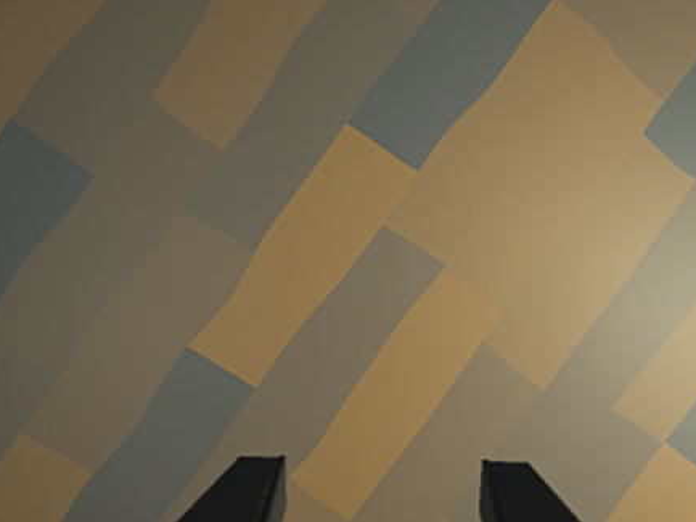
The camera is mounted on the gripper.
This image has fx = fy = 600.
How far across, left or right, is the spot at pixel (x=582, y=482) from the jaws?

Probably 147 mm right.

The spot at pixel (x=592, y=108): lateral and vertical shift needed to align the TCP?

140 mm right and 52 mm up, then it's aligned.

what's the forward distance to the spot at pixel (x=582, y=482) from the fingertips along the tool axis

Looks like 314 mm.

